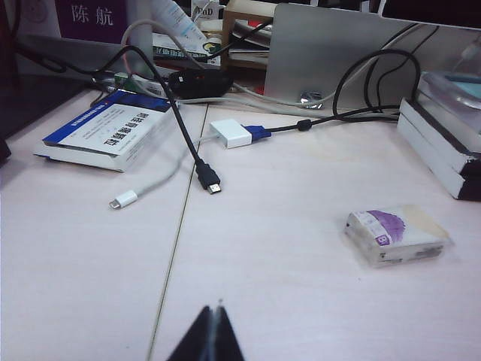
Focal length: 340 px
Moving straight along its axis, the tool tip reaches the level of the packet located at <397, 233> after 18 centimetres.
Counting only the direction the gripper points, the white-and-blue adapter located at <239, 133> is ahead of the jaw tips by 39 centimetres.
The axial distance from the jaws to the black plug located at <209, 181> is 27 centimetres.
Projected onto the approach axis, the distance from the fingertips to the blue-and-white box located at <105, 138> comes to 32 centimetres.
The arm's lateral step to align the jaws with the packet located at <397, 233> is 14 centimetres right.
